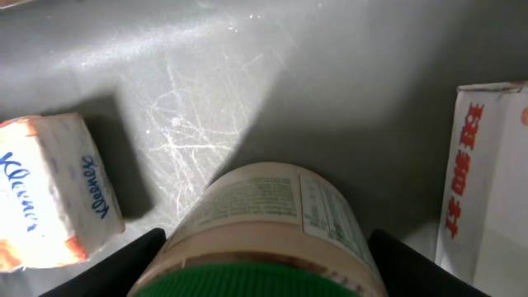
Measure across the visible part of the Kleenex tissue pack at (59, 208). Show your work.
Actual size ≈ 5.3 cm
Endpoints: (53, 116), (63, 265)
Size in the image = √((63 - 53)² + (265 - 116)²) = 149 px
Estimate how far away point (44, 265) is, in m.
0.095
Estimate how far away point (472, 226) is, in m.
0.087
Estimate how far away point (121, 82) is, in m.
0.106
